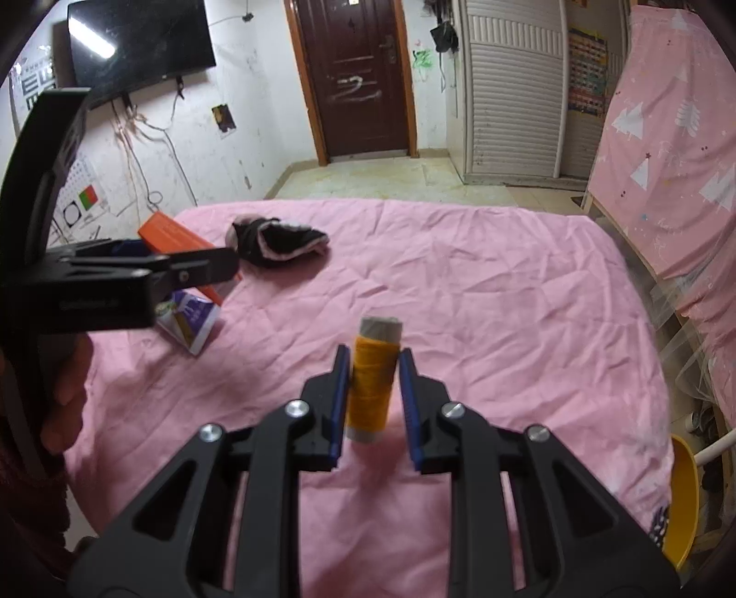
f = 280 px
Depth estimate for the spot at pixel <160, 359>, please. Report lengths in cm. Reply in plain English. Depth: 17 cm.
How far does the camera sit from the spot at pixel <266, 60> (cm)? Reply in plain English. 165 cm, roughly.
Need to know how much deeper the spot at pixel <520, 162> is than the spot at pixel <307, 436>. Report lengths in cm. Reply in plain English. That's about 161 cm.
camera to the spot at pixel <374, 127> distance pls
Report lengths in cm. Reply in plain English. Somewhere near 218 cm.
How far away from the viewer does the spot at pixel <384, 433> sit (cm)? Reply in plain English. About 13 cm from the camera.
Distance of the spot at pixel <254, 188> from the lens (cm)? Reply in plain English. It's 181 cm away.
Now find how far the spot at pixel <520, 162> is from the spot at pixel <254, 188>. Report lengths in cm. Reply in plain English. Roughly 192 cm.
